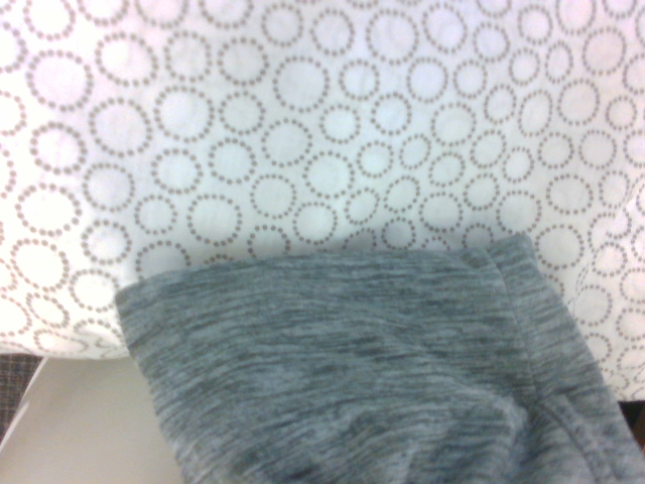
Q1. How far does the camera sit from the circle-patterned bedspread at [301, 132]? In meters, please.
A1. ~0.169 m

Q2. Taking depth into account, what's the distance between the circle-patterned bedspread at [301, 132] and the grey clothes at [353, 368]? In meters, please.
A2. ~0.065 m

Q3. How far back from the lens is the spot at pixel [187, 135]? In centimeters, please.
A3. ~16.3 cm

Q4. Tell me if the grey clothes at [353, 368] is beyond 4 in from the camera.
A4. yes

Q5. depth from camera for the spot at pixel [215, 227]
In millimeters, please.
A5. ~173 mm

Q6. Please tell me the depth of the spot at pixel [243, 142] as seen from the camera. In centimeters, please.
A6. ~16.6 cm

